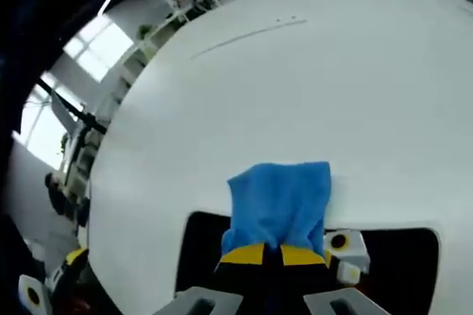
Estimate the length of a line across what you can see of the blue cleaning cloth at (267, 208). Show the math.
True size ≈ 6.3 cm
Edge pixels: (232, 208), (325, 208)
Size in pixels = 325 - 232 = 93 px
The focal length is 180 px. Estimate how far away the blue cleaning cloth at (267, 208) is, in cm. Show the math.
Depth = focal length * true size / size in pixels = 180 * 6.3 / 93 = 12.2 cm
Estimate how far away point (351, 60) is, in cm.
18.7
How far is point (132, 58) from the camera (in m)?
2.94
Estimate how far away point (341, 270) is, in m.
0.10
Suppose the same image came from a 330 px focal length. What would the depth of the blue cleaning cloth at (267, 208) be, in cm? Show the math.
Depth = focal length * true size / size in pixels = 330 * 6.3 / 93 = 22.4 cm
